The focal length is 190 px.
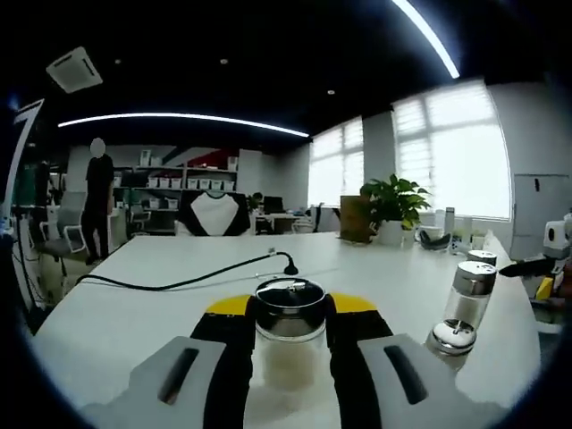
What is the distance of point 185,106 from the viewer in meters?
2.830

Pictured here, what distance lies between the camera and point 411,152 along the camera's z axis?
225.2 cm

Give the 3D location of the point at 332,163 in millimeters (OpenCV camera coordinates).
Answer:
(857, -1066, 3908)

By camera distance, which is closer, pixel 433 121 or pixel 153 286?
pixel 153 286

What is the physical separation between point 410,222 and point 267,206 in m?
2.926

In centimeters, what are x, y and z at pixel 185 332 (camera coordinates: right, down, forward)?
(-14.6, 16.4, 18.6)

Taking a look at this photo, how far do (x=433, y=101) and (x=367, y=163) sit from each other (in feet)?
5.258

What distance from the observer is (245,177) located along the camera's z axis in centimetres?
519.1

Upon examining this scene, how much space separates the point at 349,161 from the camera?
11.282 ft

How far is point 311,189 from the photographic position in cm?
452.8

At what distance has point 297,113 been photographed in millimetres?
3571

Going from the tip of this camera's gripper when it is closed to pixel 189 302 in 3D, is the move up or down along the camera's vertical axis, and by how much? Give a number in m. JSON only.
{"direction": "down", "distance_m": 0.109}

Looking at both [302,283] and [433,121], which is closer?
[302,283]

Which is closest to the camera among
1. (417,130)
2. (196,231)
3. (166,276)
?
(166,276)

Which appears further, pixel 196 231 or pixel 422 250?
pixel 196 231

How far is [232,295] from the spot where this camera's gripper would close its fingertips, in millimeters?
256

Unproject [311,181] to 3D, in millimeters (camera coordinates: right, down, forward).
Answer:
(467, -747, 4539)

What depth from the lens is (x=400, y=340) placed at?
2.01 inches

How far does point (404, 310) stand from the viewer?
0.262 m

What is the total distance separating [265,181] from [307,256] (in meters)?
5.059

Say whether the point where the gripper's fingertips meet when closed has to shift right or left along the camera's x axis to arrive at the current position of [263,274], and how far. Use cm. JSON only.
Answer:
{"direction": "left", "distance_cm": 7.1}

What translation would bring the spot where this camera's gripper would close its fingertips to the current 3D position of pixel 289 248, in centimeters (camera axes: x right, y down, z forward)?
(-1.1, 10.2, 65.6)

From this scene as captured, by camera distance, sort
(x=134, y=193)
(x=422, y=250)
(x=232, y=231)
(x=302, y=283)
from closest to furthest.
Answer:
(x=302, y=283)
(x=422, y=250)
(x=232, y=231)
(x=134, y=193)

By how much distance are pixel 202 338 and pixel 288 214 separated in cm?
346.8

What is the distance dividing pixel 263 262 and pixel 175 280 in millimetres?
275

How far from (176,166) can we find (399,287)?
17.031 ft

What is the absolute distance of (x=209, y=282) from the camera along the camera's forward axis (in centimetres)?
36.8
